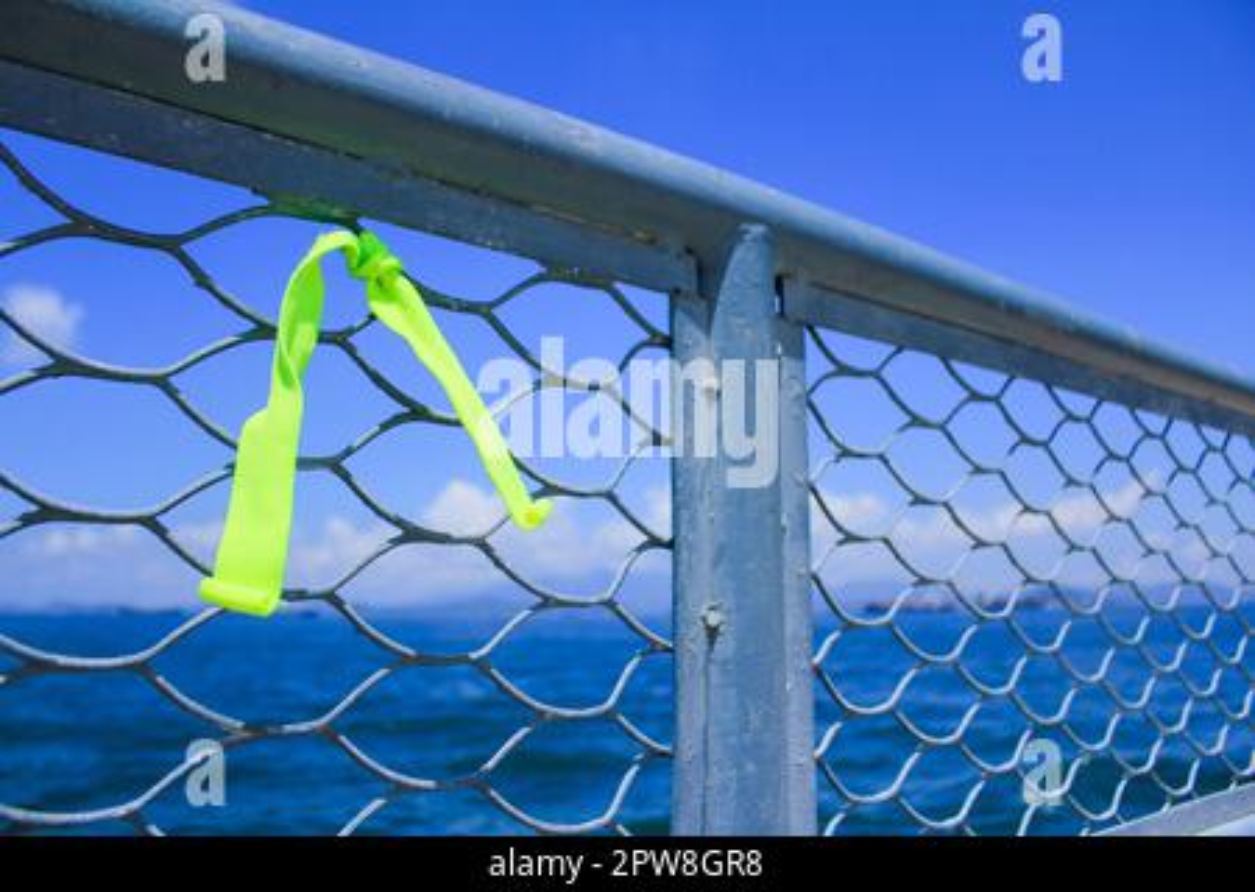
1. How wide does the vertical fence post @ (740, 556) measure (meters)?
Somewhere near 0.070 m.
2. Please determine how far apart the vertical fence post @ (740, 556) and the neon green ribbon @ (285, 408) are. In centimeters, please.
About 26.4 cm.
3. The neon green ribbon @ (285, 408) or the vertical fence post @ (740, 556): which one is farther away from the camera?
The vertical fence post is further.
